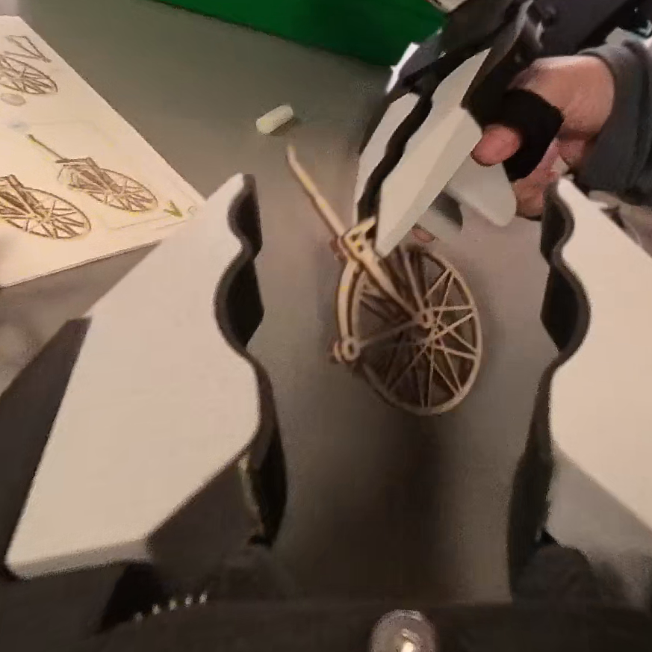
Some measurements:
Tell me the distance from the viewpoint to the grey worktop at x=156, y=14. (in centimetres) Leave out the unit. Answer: 36.7
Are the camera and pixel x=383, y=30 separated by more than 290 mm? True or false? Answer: true
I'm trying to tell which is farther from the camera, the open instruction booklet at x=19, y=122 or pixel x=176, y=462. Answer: open instruction booklet at x=19, y=122
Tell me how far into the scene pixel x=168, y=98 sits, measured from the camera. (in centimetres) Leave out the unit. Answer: 30.8
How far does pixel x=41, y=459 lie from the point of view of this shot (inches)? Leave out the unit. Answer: 3.1
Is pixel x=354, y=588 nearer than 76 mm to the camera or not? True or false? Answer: false
